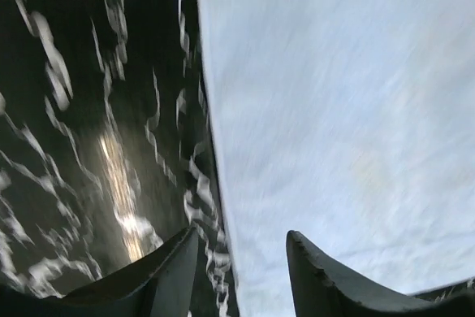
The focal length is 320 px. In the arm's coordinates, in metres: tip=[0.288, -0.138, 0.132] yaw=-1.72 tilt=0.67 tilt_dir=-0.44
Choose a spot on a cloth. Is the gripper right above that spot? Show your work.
Cloth: at (356, 111)
Where the gripper would land: (212, 189)
Offset right in the image ≈ 0.122 m
Offset up in the image ≈ 0.064 m
Image right, in the arm's axes = (cos(yaw), sin(yaw)) = (cos(-1.72), sin(-1.72)) = (-0.149, -0.989)
Image up, in the arm's axes = (-sin(yaw), cos(yaw)) = (0.989, -0.149)
Move = offset right * image right + offset up * image up = 0.122 * (-0.149, -0.989) + 0.064 * (0.989, -0.149) = (0.045, -0.130) m
Goal = tip + move = (0.288, -0.138) + (0.045, -0.130) = (0.333, -0.268) m
Distance to move = sqrt(0.045^2 + (-0.130)^2) = 0.138 m
Lined up (within 0.02 m)? 0.138 >= 0.02, so no
